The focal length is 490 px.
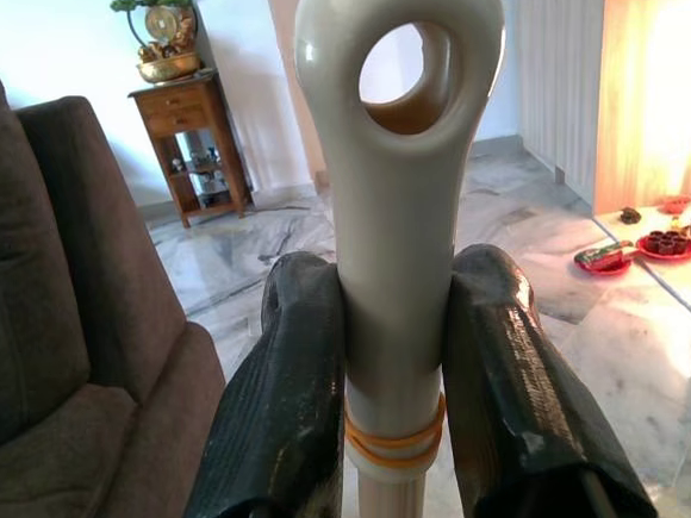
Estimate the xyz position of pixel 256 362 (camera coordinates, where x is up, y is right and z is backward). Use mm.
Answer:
(-14, -12, -66)

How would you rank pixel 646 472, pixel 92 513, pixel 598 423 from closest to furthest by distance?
pixel 598 423
pixel 92 513
pixel 646 472

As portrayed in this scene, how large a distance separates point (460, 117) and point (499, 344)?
0.032m

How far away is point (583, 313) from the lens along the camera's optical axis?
1227 mm

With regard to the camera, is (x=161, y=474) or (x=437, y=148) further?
(x=161, y=474)

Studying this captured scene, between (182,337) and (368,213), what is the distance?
77.9 cm

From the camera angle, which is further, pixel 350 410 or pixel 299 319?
pixel 350 410

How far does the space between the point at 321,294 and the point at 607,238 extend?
1.627m

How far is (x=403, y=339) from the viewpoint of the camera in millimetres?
86

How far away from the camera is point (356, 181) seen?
70mm

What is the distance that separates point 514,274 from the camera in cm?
9.0

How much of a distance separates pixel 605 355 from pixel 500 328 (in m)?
1.185

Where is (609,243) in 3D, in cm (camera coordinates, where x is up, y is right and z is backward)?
(4.8, 81.1, -146.3)

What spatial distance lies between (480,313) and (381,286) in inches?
0.64

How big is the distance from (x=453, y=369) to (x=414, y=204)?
27 mm

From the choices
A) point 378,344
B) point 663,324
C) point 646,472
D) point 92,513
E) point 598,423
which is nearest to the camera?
point 598,423

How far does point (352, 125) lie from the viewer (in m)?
0.065

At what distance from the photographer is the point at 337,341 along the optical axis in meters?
0.073

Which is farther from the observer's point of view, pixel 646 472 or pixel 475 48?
pixel 646 472

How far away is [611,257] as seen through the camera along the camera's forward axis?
1333mm

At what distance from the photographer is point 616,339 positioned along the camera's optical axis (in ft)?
3.671

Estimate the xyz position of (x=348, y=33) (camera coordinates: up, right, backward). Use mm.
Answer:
(29, 0, -61)

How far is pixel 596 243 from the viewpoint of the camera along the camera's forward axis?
1.484 m
